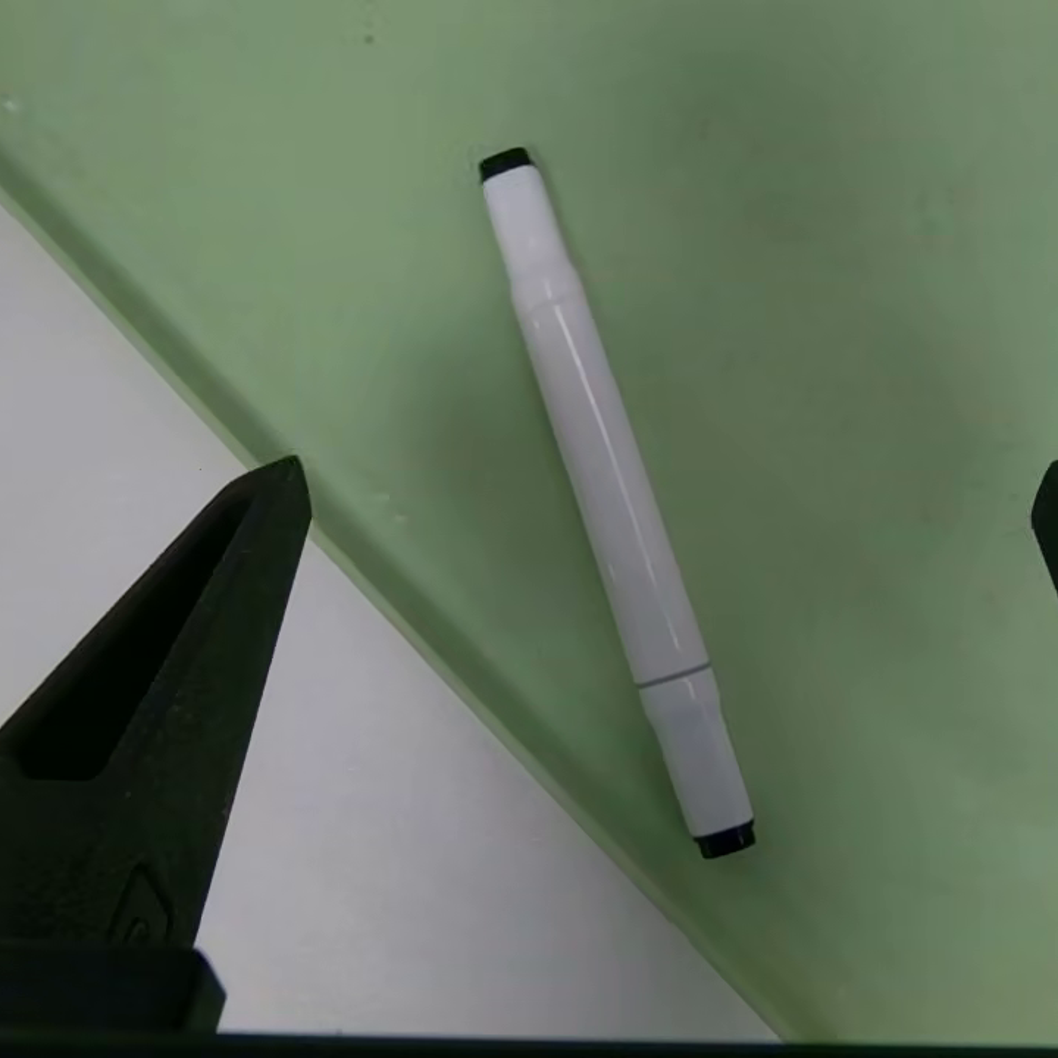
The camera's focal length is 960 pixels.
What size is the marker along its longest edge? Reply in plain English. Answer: 15.3 centimetres, roughly.
